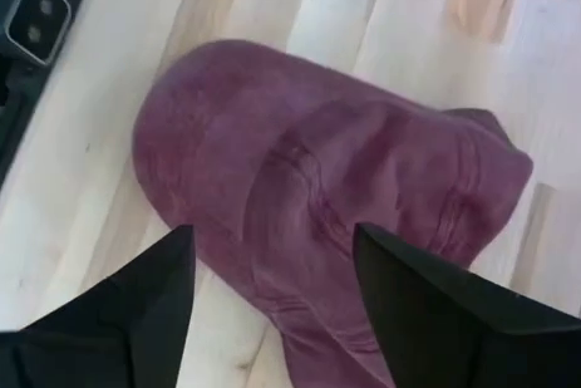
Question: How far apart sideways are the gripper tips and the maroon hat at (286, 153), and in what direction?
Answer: I'd say 1.1 cm right.

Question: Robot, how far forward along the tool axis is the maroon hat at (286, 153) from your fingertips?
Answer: Looks like 10.8 cm.

